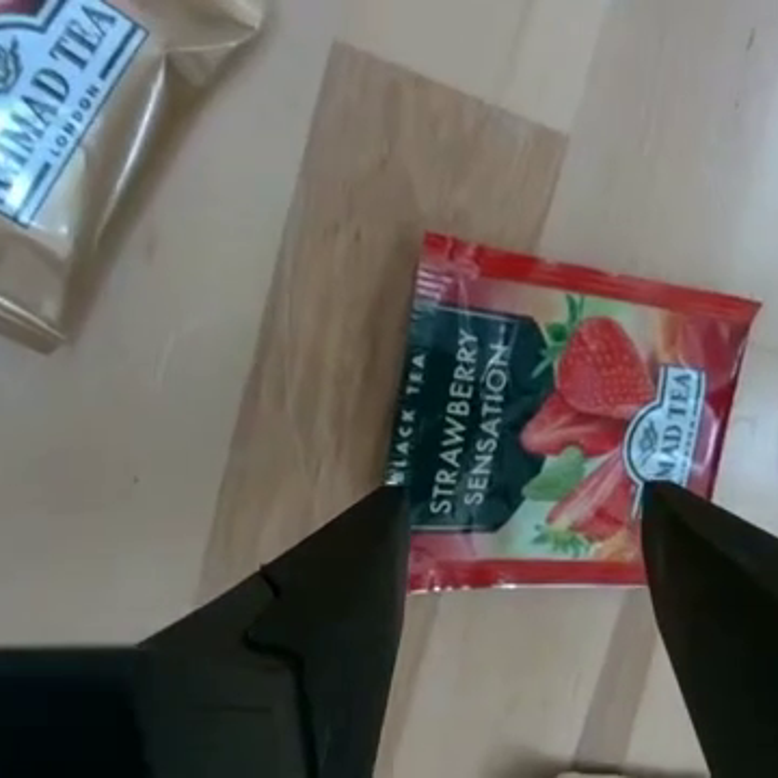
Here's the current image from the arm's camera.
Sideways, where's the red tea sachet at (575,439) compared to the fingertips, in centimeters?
Right by 1cm.
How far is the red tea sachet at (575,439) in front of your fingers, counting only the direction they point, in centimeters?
3cm.
